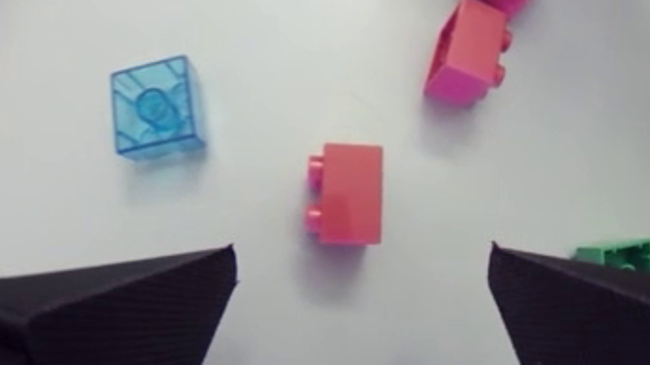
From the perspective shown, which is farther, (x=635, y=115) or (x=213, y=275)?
(x=635, y=115)

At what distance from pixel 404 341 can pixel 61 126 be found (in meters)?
0.172

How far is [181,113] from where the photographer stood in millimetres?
146

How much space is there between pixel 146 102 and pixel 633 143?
0.726 feet

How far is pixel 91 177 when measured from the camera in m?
0.162

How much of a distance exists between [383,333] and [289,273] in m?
0.044

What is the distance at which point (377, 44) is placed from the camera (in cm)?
17.2

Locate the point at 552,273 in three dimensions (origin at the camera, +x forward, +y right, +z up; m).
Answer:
(0.074, 0.044, -0.019)

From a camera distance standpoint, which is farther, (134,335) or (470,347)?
(470,347)

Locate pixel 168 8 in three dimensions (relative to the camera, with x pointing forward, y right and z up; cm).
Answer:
(17.1, -7.1, 7.6)

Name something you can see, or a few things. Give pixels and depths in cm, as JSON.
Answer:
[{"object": "blue brick", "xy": [159, 110], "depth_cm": 14.6}, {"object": "single red brick", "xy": [347, 194], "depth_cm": 13.4}, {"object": "dark green brick", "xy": [617, 254], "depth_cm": 15.3}]

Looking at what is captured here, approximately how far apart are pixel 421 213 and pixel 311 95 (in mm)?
64

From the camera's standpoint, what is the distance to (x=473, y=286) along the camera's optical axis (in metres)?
0.163

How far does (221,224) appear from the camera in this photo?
0.533ft

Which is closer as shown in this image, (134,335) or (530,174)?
(134,335)

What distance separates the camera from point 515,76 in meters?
0.173

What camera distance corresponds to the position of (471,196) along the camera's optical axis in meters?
0.167

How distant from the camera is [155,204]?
0.533 ft
